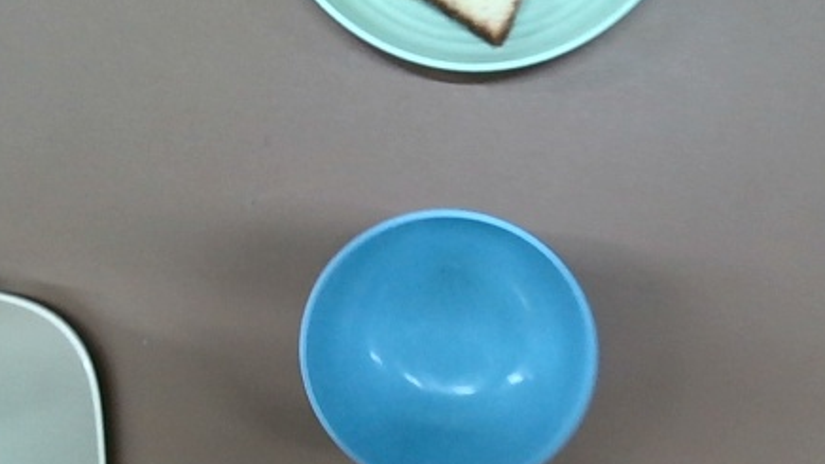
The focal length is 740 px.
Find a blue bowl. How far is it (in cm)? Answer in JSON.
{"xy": [451, 353], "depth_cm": 38.0}
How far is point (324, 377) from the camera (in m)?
0.349
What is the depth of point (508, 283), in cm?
36.2
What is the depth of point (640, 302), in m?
0.377
